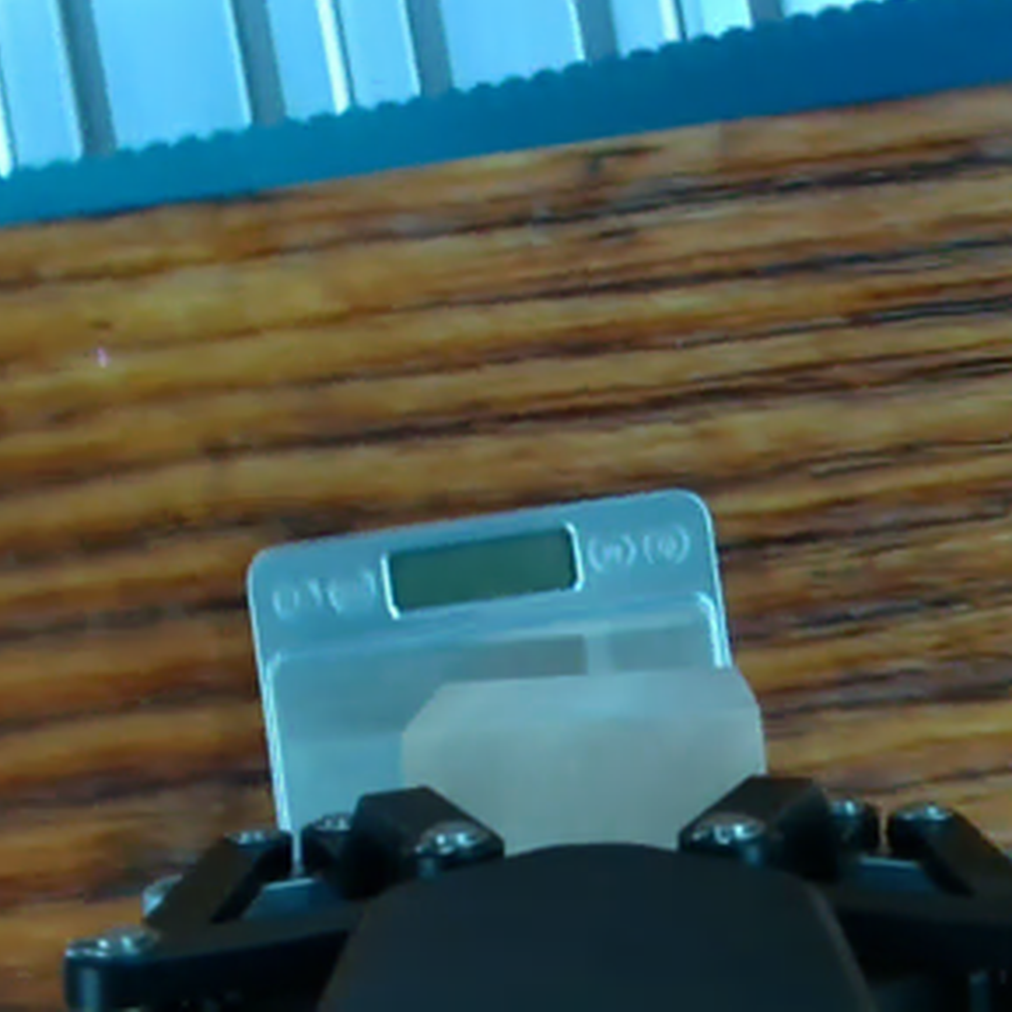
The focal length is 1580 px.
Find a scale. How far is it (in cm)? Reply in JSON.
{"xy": [537, 593], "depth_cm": 35.7}
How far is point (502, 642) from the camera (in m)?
0.357
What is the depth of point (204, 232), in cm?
36.8
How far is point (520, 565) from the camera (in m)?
0.357
